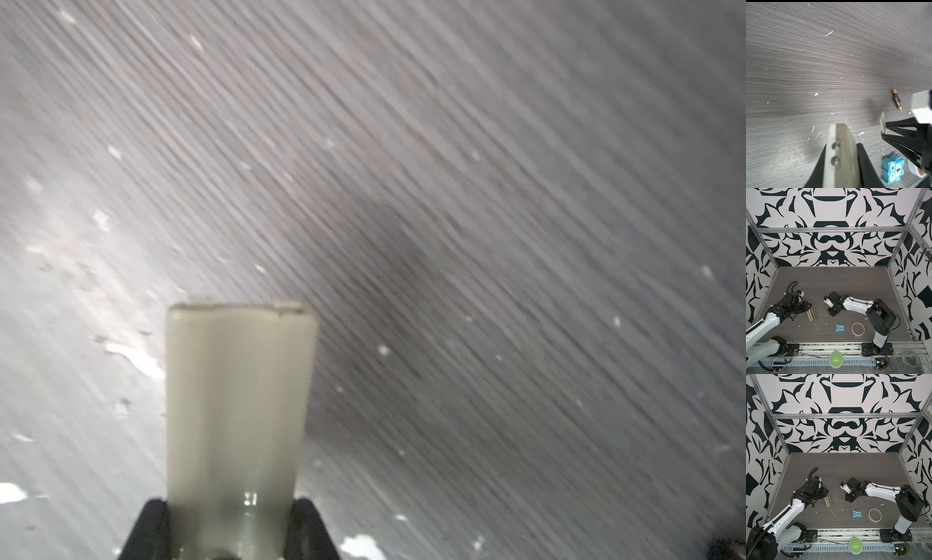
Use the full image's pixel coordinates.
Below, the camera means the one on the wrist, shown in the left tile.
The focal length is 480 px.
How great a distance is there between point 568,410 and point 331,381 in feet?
0.176

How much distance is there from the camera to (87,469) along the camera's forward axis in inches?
4.81

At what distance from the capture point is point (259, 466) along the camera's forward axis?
3.29 inches

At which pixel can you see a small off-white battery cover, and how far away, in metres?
(238, 410), 0.077 metres

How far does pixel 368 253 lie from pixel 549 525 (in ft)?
0.241

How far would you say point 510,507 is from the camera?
13.2 centimetres

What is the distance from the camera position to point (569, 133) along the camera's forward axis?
0.396 ft

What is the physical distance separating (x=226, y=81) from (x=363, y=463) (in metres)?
0.096

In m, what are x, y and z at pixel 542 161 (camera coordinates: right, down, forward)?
(0.035, -0.025, 0.121)

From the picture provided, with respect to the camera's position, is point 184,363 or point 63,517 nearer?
point 184,363

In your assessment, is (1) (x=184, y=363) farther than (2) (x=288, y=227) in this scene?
No

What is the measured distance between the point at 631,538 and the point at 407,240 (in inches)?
3.21

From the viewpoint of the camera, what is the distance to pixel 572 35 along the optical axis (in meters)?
0.118

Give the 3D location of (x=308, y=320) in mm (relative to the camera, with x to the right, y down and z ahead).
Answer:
(-10, 6, 73)

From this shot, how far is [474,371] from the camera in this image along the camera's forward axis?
0.416ft

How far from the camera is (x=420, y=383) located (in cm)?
12.6

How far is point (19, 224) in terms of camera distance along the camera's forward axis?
11.1 cm

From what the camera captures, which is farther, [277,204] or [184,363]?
[277,204]
